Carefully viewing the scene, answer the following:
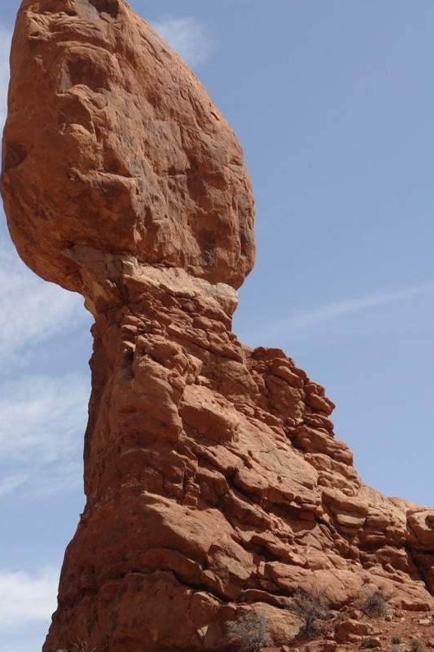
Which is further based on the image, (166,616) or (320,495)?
(320,495)

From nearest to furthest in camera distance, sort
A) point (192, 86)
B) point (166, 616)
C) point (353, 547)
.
point (166, 616), point (353, 547), point (192, 86)

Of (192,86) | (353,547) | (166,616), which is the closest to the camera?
(166,616)

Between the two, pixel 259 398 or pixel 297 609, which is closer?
pixel 297 609

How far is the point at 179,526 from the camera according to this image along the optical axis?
69.7 feet

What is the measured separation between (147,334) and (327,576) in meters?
6.69

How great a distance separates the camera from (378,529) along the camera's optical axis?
25206mm

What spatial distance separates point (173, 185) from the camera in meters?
26.9

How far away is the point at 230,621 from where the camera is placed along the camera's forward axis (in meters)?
20.5

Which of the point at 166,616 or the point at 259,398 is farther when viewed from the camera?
the point at 259,398

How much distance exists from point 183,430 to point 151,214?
5.79m

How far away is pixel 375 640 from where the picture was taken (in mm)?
19621

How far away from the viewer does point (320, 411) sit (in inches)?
1067

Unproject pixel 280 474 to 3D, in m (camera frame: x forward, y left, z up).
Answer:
(24.24, -1.48, -3.44)

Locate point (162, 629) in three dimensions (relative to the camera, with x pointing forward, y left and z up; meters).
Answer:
(20.39, 1.07, -5.91)

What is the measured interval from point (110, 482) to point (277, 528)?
3.79m

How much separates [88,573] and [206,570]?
2.63 meters

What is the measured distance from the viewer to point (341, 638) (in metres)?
20.0

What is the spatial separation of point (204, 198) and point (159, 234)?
8.03 ft

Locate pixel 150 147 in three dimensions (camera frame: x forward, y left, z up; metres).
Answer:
(26.42, 1.66, 4.47)

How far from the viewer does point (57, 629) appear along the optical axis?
72.7 ft

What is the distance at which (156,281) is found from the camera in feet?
82.3

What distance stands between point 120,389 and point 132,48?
370 inches
